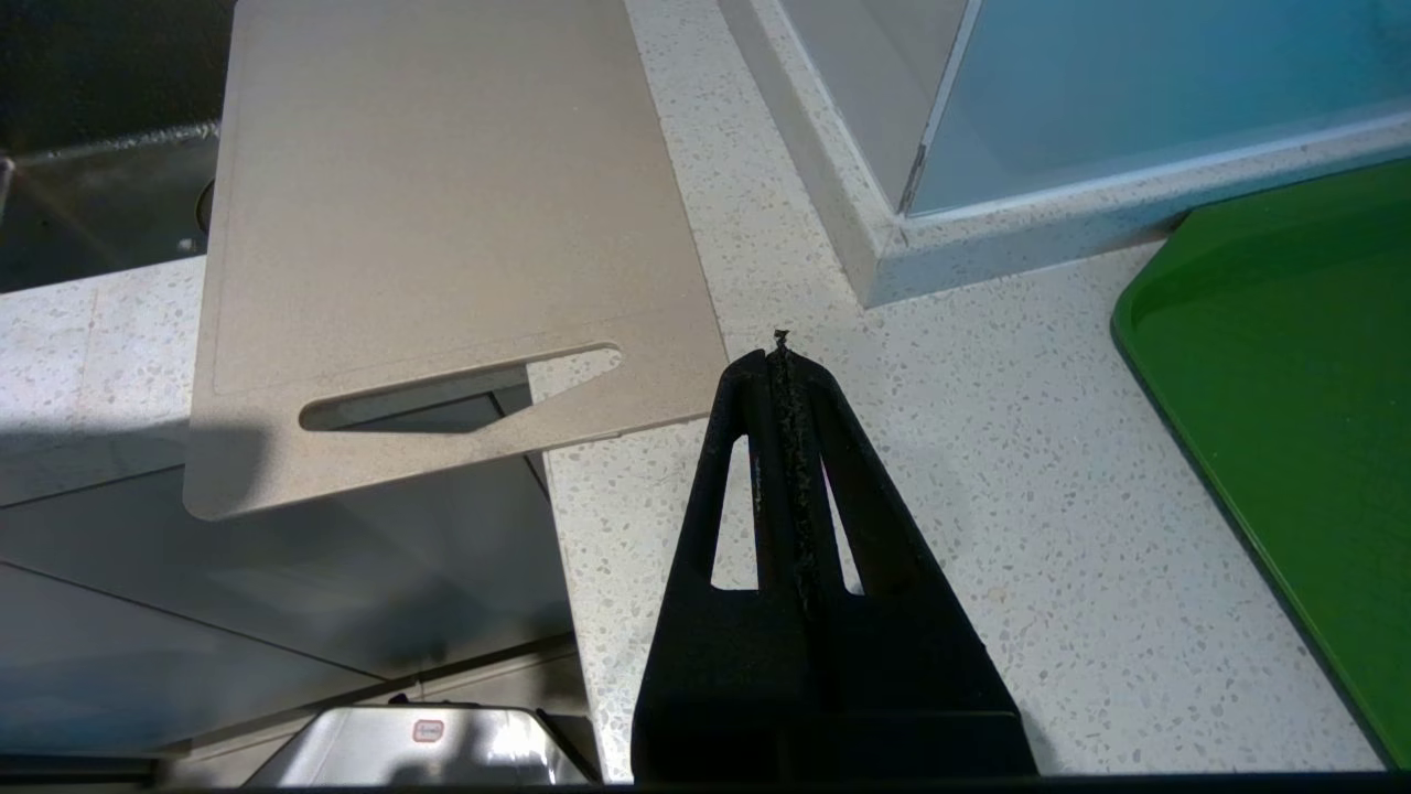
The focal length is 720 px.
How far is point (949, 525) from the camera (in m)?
0.319
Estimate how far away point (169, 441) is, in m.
0.347
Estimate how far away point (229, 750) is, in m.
1.068
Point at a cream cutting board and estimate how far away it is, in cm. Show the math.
Position in the image: (440, 221)
Edges: (207, 260), (700, 260)
Size in pixels = 700 - 207 = 493 px
True size: about 26.8 cm
Distance = focal length * true size / size in pixels = 720 * 26.8 / 493 = 39.1 cm
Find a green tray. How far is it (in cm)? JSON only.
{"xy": [1302, 387], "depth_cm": 35.1}
